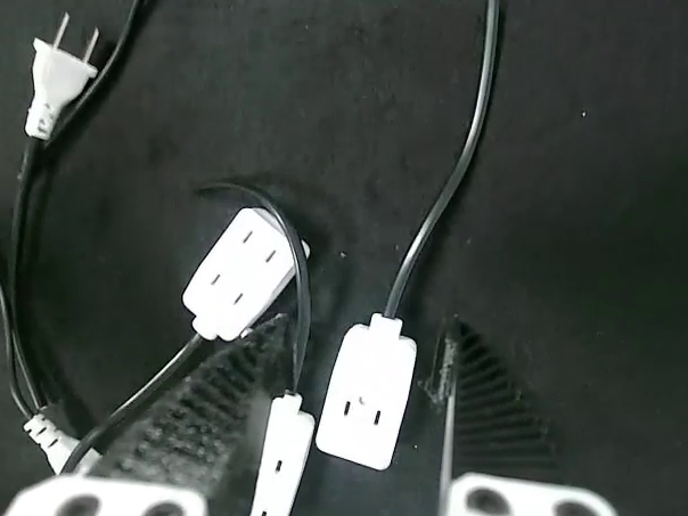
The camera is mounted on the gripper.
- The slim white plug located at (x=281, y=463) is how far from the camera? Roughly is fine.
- 204 mm
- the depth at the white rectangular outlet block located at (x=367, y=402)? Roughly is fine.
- 193 mm
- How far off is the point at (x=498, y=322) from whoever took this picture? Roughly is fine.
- 204 mm
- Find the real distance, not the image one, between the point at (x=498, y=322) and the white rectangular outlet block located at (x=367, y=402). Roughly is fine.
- 60 mm
